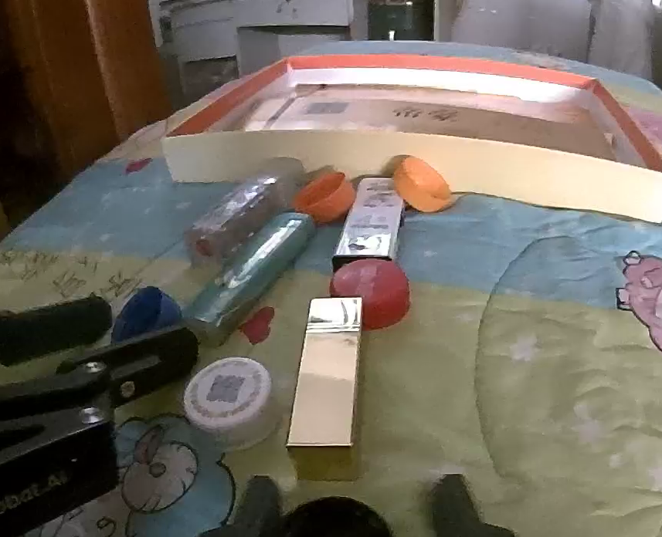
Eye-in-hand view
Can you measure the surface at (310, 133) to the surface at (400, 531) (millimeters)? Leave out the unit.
207

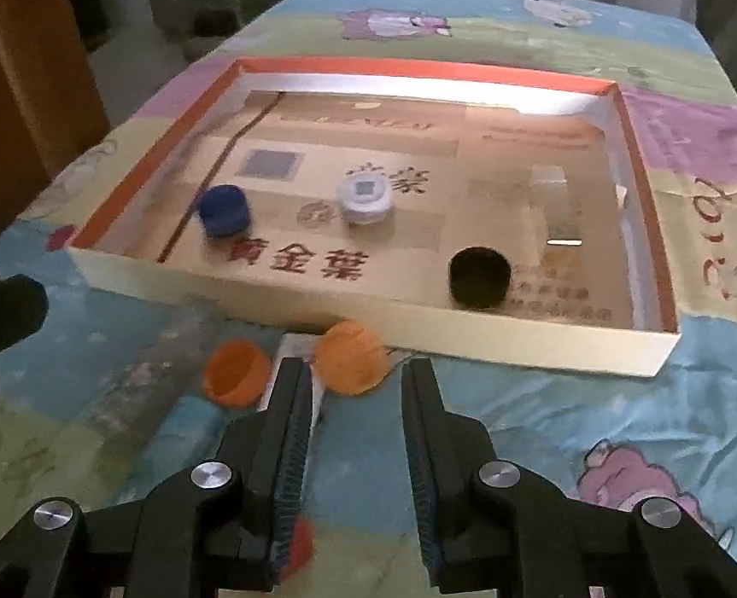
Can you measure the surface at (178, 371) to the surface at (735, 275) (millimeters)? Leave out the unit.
295

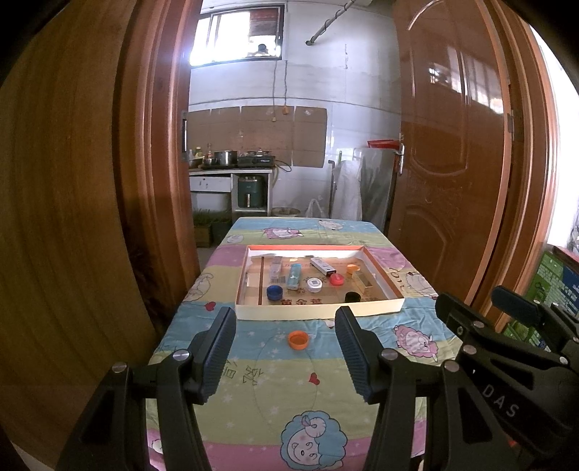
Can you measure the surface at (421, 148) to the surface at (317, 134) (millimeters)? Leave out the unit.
1449

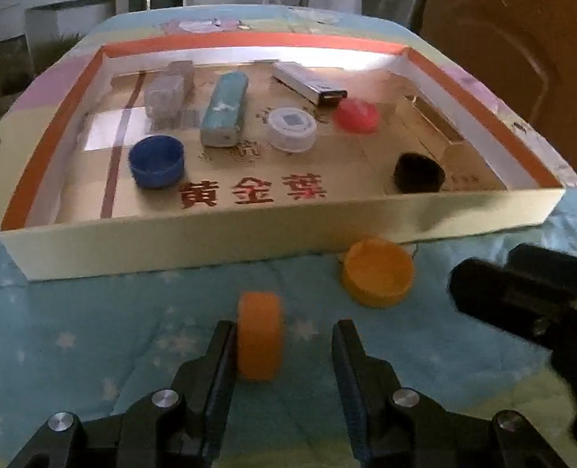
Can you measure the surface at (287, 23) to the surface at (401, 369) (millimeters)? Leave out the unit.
472

